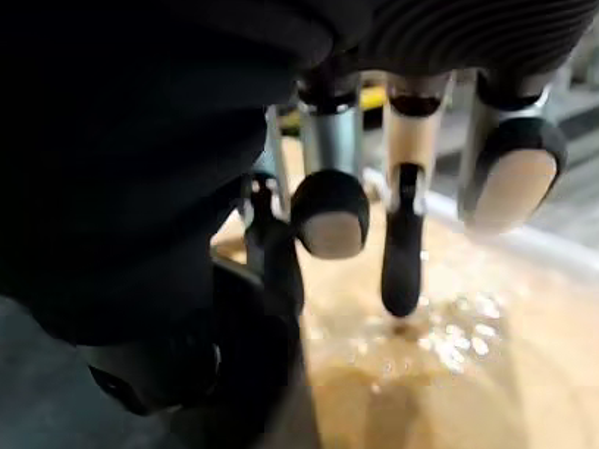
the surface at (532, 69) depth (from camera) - 86 mm
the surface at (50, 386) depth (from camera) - 145 mm
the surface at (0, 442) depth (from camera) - 130 mm
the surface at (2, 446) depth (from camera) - 129 mm
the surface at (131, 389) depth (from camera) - 80 mm
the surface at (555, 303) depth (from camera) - 146 mm
